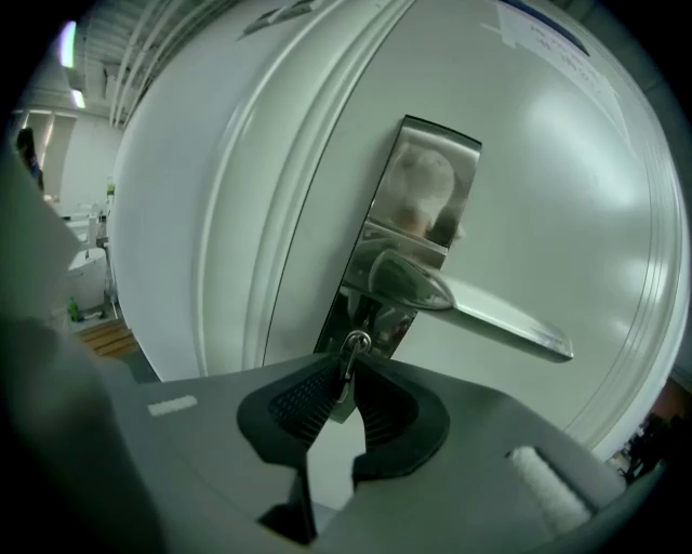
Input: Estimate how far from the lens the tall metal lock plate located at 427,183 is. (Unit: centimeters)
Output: Close to 9.6 cm.
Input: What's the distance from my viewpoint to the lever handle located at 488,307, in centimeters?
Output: Depth: 10.2 cm.
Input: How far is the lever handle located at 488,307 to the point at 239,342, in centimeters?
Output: Somewhere around 26.1 cm.
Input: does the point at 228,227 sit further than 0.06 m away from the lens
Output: yes
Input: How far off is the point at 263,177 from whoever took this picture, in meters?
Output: Approximately 0.126 m.
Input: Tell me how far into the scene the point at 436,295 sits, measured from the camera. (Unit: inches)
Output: Somewhere near 4.1 in.
